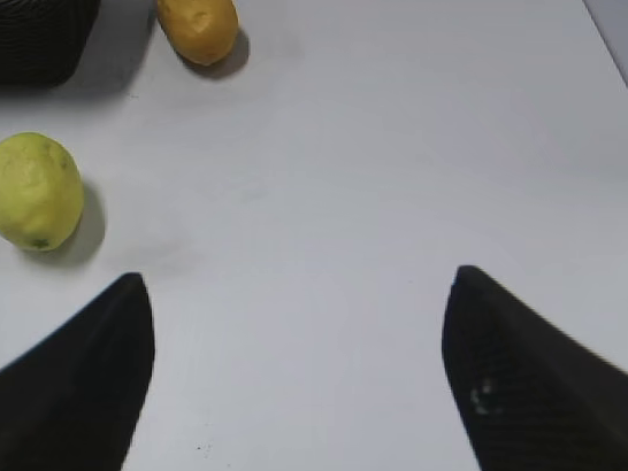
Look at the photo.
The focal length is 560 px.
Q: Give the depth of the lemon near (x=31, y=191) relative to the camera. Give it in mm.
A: approx. 361 millimeters
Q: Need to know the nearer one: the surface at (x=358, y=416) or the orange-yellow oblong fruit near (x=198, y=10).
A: the surface at (x=358, y=416)
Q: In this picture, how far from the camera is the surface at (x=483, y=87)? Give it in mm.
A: approx. 483 millimeters
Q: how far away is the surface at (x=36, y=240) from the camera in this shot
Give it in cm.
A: approx. 37.0 centimeters
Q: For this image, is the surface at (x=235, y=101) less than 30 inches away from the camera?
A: yes
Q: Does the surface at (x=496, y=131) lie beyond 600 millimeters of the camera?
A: no
